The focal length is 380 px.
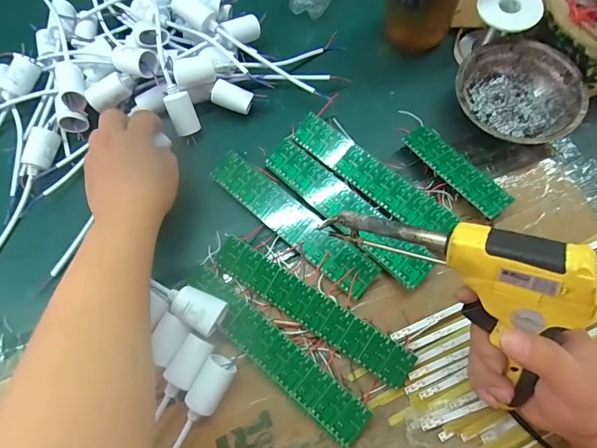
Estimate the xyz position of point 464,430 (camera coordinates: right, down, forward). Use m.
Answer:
(0.138, 0.172, 0.320)

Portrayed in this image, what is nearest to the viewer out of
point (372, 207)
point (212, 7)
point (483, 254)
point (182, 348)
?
point (483, 254)

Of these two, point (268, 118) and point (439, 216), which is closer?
point (439, 216)

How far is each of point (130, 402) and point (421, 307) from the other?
0.256 metres

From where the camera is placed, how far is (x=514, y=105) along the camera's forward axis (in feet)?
1.373

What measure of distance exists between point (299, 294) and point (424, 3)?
1.081 ft

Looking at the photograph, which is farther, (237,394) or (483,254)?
(237,394)

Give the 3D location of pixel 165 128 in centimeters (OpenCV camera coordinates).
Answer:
(-15.0, -10.9, 43.4)

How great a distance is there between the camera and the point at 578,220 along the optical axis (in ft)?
1.249

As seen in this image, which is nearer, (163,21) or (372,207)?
(372,207)

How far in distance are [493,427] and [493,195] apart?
0.681 ft

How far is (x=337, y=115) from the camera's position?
0.445 meters

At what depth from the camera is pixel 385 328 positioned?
35.8 centimetres

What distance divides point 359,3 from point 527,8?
0.190 meters

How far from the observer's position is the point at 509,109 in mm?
409

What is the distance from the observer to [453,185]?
38.2 cm

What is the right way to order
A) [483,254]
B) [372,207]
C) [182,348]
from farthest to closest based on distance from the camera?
[372,207] → [182,348] → [483,254]

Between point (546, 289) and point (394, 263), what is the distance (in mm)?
144

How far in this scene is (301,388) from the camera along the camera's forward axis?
0.332m

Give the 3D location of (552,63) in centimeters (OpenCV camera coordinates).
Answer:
(27.4, -17.3, 41.4)

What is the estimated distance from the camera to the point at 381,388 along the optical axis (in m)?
0.337

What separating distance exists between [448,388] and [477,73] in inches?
13.17

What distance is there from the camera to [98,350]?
0.254 metres
